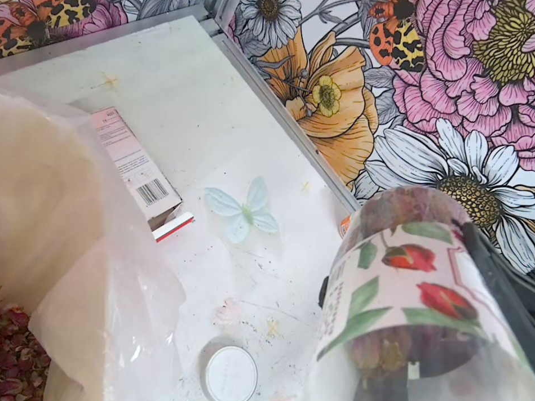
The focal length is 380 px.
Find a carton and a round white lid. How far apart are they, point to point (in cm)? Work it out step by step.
Carton: pixel (137, 170), depth: about 43.1 cm
Round white lid: pixel (230, 377), depth: about 44.8 cm
Difference in the image plane: about 24.8 cm
Depth difference = 44.8 - 43.1 = 1.7 cm
Total distance = sqrt(difference in the image plane^2 + depth difference^2) = sqrt(24.8^2 + 1.7^2) = 24.9 cm
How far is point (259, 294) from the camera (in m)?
0.51
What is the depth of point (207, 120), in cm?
56.5
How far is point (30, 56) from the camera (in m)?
0.47
